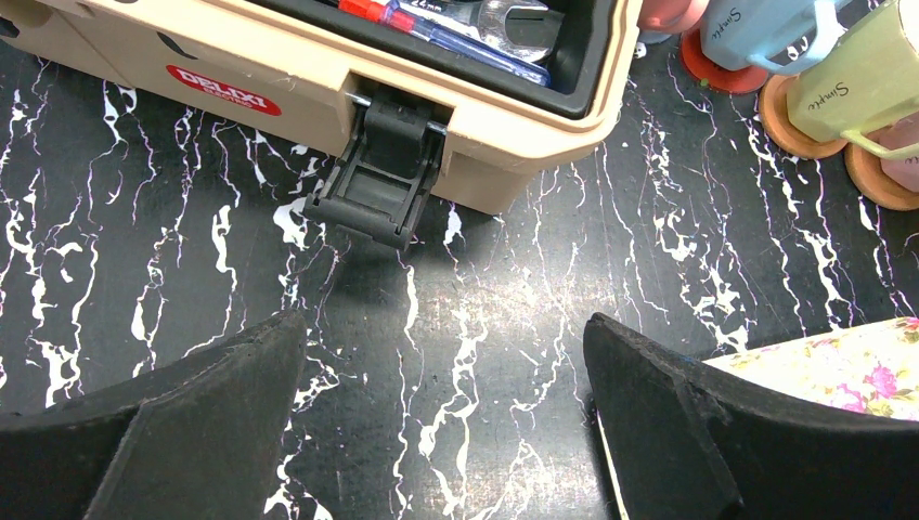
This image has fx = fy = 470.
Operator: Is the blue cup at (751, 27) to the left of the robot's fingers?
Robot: no
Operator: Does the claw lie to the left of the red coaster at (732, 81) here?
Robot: yes
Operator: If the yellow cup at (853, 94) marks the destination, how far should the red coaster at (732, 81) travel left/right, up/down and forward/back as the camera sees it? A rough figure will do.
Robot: right 5 cm, down 4 cm, back 7 cm
